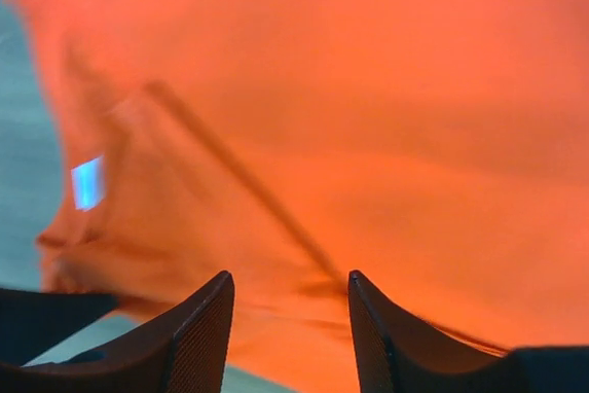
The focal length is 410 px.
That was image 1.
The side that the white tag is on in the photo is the left.
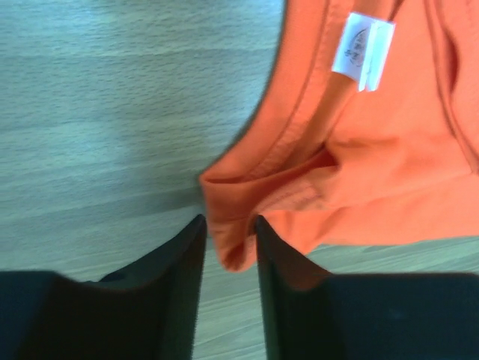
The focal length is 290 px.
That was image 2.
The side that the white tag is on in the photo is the right.
